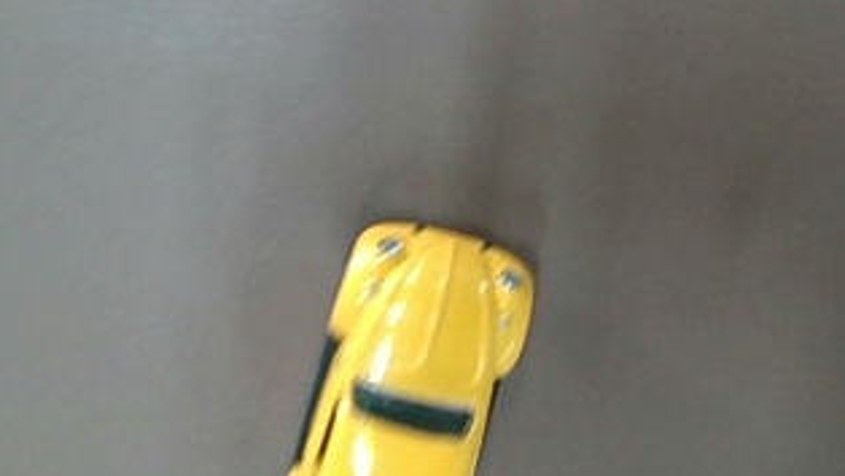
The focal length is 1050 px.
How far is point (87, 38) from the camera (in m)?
0.252
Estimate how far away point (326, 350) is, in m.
0.266
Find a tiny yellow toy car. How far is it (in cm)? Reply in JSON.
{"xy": [431, 305], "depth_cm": 24.6}
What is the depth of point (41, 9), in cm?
25.0
